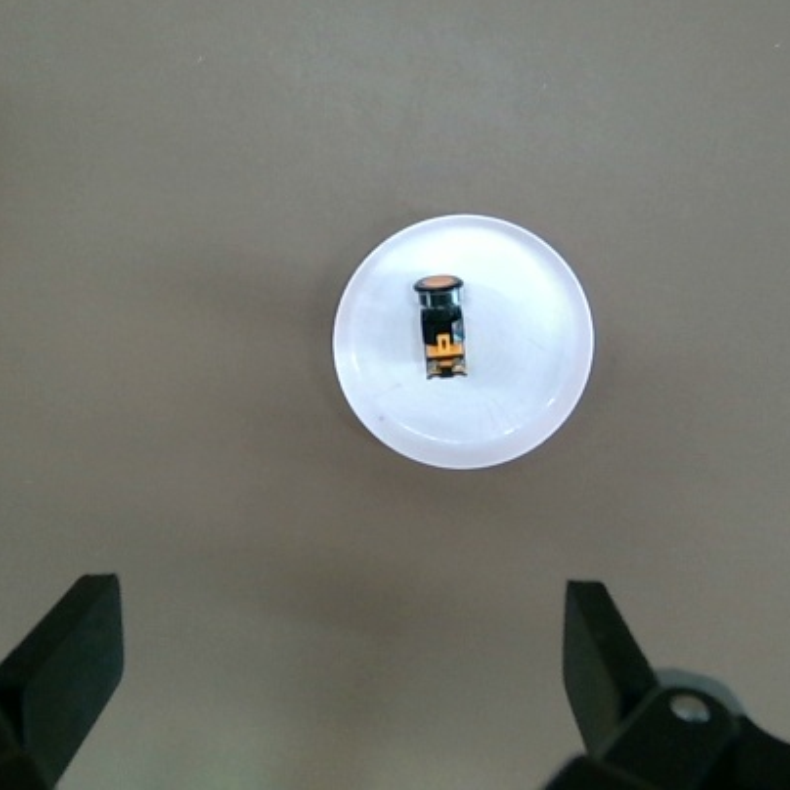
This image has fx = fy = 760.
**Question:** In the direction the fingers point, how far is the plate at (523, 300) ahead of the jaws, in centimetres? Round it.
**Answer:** About 38 cm

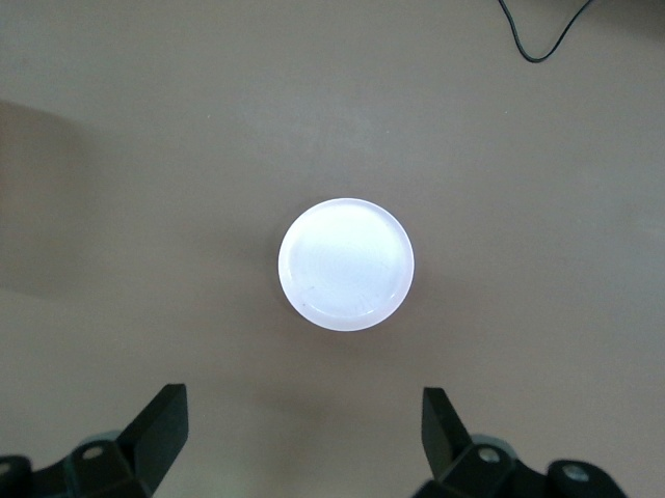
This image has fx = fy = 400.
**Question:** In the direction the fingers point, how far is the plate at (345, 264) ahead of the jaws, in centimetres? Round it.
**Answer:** About 40 cm

